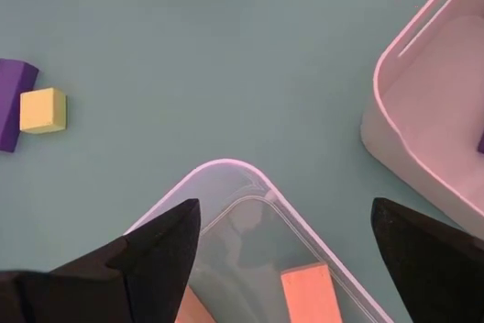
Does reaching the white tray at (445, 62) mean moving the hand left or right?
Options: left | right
right
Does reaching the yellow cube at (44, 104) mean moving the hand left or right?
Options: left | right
left
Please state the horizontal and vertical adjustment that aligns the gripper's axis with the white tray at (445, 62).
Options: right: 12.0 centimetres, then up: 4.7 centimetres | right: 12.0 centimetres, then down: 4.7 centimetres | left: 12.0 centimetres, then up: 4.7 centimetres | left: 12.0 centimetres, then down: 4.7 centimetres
right: 12.0 centimetres, then up: 4.7 centimetres
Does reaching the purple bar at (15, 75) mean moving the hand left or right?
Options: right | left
left
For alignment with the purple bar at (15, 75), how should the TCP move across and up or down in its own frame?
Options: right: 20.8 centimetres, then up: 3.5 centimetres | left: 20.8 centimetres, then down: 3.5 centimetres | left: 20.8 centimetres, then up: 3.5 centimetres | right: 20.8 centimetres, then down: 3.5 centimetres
left: 20.8 centimetres, then up: 3.5 centimetres
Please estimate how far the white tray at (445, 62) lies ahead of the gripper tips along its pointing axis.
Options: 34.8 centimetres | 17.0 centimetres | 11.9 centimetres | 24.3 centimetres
11.9 centimetres
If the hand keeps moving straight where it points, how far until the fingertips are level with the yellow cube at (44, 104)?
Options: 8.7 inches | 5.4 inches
5.4 inches
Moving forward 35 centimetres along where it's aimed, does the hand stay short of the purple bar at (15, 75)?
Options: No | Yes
No
